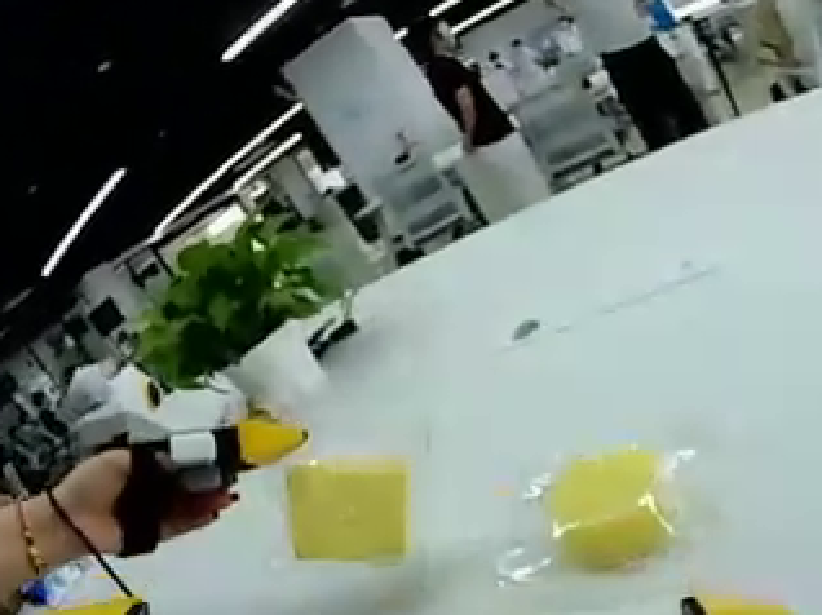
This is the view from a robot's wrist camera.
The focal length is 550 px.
> A caption banner slides in from one edge of the photo. From which edge, top or bottom, must it come to cover the plant before the yellow silicone block located at (350, 518)?
A) bottom
B) top
B) top
> If the photo were flipped upside down, which of the plant or the yellow silicone block located at (350, 518) would end up nearer the bottom edge?
A) the plant
B) the yellow silicone block
A) the plant
> To make 'the yellow silicone block located at (350, 518) is ___ the camera than the plant' true, which would you put in the blank, farther from or closer to?
A) farther from
B) closer to
B) closer to
